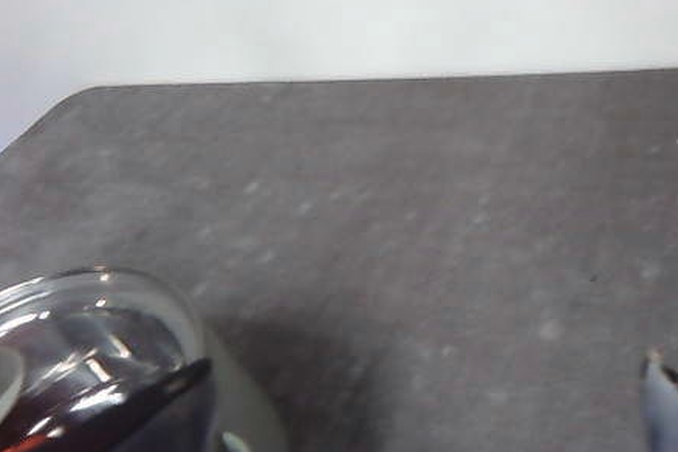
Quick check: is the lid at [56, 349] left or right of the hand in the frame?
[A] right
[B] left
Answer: B
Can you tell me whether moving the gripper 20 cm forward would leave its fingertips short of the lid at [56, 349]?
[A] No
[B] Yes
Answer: B
